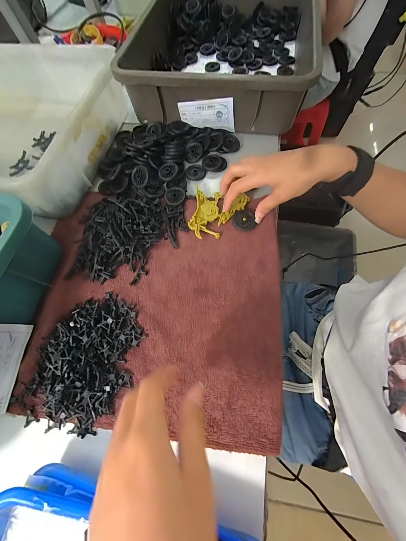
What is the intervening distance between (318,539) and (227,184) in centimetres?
122.5

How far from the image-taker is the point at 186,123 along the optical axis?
410 mm

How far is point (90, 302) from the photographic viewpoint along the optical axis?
0.947ft

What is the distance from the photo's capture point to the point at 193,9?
0.530 m

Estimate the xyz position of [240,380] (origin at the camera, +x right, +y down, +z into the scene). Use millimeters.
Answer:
(46, 136, 245)

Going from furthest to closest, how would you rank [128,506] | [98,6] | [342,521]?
1. [342,521]
2. [98,6]
3. [128,506]

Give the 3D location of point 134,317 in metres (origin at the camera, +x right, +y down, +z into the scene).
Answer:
(-0.095, 0.065, 0.274)

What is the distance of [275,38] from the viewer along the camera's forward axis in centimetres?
53.1

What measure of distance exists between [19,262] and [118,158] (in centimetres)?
25.6

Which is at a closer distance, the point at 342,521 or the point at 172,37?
the point at 172,37

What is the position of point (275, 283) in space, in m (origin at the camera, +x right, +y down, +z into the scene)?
(0.104, 0.019, 0.283)

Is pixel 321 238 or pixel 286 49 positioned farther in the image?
pixel 321 238

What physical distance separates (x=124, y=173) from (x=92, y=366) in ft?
1.044

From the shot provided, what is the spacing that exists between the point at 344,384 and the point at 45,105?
2.684ft

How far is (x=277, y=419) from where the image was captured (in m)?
0.224

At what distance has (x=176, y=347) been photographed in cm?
26.2

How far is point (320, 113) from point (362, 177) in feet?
3.504

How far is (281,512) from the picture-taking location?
0.732 meters

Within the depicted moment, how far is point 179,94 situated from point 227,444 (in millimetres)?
542

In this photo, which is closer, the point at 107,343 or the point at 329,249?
the point at 107,343

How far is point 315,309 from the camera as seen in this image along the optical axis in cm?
40.0

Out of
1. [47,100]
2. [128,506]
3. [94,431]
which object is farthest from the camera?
[47,100]

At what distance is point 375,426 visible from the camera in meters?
0.221
